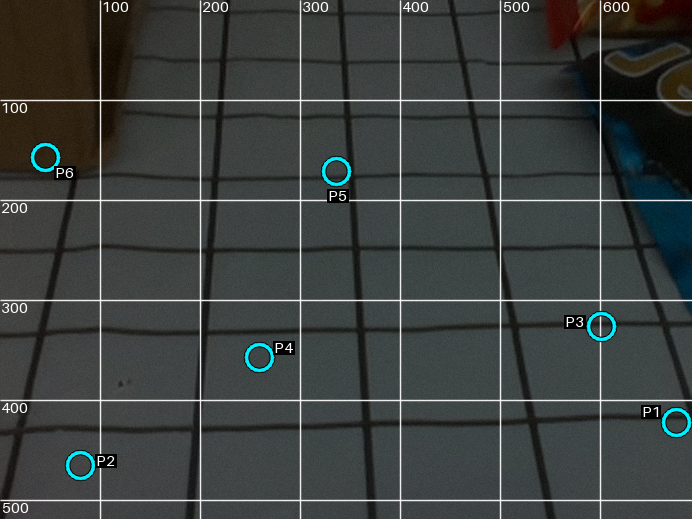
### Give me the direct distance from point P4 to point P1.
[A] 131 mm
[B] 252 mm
A

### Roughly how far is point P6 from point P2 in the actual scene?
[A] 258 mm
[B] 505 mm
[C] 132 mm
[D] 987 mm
C

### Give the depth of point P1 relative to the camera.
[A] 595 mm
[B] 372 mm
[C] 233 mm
B

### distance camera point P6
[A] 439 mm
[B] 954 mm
A

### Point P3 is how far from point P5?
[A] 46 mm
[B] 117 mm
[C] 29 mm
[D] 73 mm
B

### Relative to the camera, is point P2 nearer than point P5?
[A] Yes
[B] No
A

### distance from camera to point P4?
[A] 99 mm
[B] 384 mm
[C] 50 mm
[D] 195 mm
B

